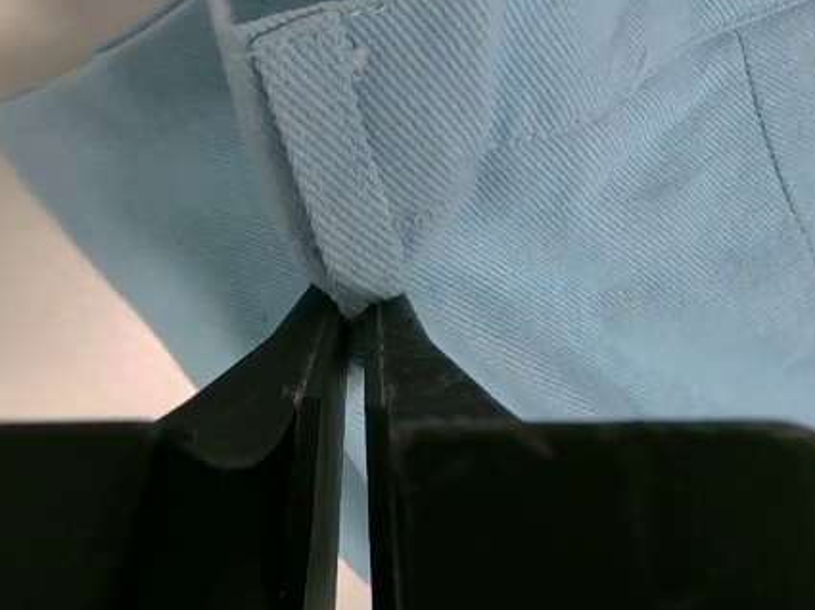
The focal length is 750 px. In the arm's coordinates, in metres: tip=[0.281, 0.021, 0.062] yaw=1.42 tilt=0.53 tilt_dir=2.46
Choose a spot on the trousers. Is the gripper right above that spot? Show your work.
Trousers: pixel (633, 142)
Where the gripper would land: (312, 196)
Offset right in the image: about 0.082 m
Offset up in the image: about 0.011 m
Image right, in the arm's axes = (cos(yaw), sin(yaw)) = (cos(1.42), sin(1.42)) = (0.150, 0.989)
Image up, in the arm's axes = (-sin(yaw), cos(yaw)) = (-0.989, 0.150)
Move = offset right * image right + offset up * image up = 0.082 * (0.150, 0.989) + 0.011 * (-0.989, 0.150) = (0.001, 0.083) m
Target = tip + move = (0.281, 0.021) + (0.001, 0.083) = (0.282, 0.104) m
Distance to move = sqrt(0.001^2 + 0.083^2) = 0.083 m
Lined up (within 0.02 m)? 0.083 >= 0.02, so no
